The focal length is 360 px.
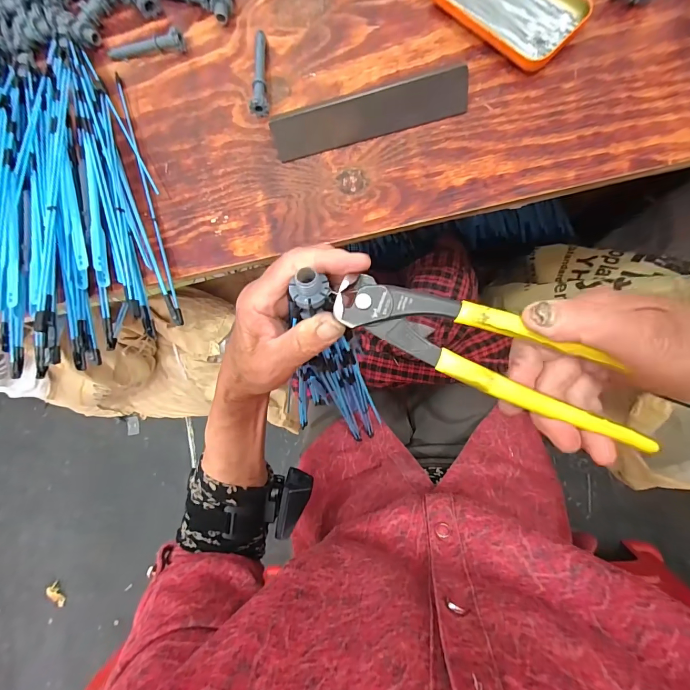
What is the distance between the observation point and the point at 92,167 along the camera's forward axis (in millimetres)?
402

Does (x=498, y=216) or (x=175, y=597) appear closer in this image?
(x=175, y=597)

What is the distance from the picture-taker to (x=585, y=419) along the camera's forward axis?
0.204m

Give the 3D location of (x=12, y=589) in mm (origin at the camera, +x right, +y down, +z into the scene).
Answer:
(-1208, 889, 1300)

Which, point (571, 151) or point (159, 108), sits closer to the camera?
point (571, 151)

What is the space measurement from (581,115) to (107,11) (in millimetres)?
550

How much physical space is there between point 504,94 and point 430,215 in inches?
5.42

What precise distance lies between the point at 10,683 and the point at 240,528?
5.925ft

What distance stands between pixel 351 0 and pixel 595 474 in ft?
3.792

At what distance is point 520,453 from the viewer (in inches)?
18.77

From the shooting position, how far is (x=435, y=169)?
349mm

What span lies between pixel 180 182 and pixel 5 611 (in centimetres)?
182.8

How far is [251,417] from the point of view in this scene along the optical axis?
306 mm

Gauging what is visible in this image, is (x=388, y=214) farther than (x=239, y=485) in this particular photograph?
Yes

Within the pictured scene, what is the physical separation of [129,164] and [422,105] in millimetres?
330

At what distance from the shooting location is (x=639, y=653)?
18.7 centimetres

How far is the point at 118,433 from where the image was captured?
1236mm

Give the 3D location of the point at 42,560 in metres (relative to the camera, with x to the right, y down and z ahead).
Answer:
(-1.076, 0.769, 1.275)

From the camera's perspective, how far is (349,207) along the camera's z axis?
14.23 inches

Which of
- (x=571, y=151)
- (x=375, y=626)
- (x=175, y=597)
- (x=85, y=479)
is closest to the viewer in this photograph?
(x=375, y=626)

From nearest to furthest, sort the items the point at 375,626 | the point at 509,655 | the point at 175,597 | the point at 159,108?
the point at 509,655 → the point at 375,626 → the point at 175,597 → the point at 159,108

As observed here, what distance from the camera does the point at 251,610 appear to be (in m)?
0.229

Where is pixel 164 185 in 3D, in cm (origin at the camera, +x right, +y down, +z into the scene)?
(-20.0, -17.6, 39.7)
